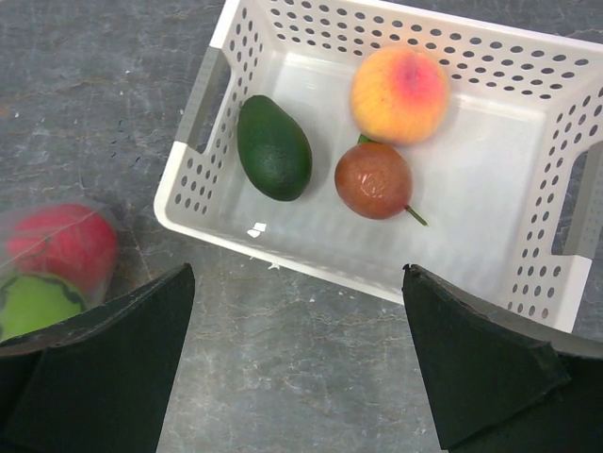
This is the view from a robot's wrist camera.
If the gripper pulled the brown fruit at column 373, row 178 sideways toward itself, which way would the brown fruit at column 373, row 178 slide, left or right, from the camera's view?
left
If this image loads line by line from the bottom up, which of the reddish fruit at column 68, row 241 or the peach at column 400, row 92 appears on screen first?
the reddish fruit
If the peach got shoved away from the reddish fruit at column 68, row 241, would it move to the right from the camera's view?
yes
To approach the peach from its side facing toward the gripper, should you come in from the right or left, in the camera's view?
left
